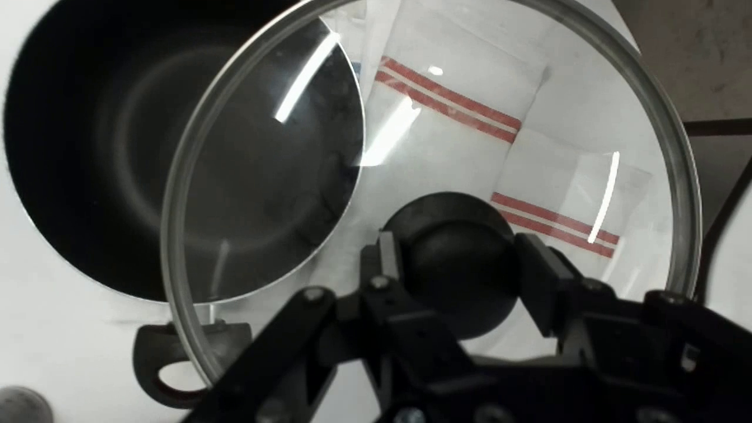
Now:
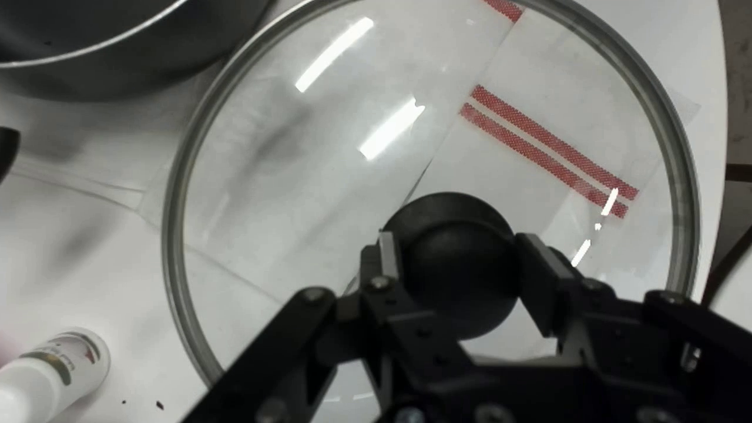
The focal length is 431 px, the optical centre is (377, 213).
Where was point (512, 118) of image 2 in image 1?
[526, 208]
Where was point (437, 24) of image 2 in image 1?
[461, 158]
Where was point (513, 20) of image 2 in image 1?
[513, 141]
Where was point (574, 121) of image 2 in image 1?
[570, 200]
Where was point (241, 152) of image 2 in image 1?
[348, 275]
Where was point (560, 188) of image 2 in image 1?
[569, 248]
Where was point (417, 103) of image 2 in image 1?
hidden
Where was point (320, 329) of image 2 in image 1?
on the gripper
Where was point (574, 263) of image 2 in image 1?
hidden
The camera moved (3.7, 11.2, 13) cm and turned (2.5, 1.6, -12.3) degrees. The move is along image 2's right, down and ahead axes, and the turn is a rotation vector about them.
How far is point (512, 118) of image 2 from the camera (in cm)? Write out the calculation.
Match in image 1: (526, 208)
Lens distortion: small
With the camera's turn undone = (526, 208) rotated by (-2.5, -1.6, 12.3) degrees = (509, 257)
Parallax in y = 257 - 118 = 139 px
Pixels from centre = 257 - 213 = 44 px
Depth = (focal length * move down - pixels from centre * move ahead) / parallax = (431 * 11.2 - 44 * 13) / 139 = (4827.2 - 572) / 139 = 4255.2 / 139 = 30.6 cm
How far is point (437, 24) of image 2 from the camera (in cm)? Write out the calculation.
Match in image 1: (461, 158)
Lens distortion: small
With the camera's turn undone = (461, 158) rotated by (-2.5, -1.6, 12.3) degrees = (456, 195)
Parallax in y = 195 - 24 = 171 px
Pixels from centre = 195 - 213 = -18 px
Depth = (focal length * move down - pixels from centre * move ahead) / parallax = (431 * 11.2 - (-18) * 13) / 171 = (4827.2 - (-234)) / 171 = 5061.2 / 171 = 29.6 cm
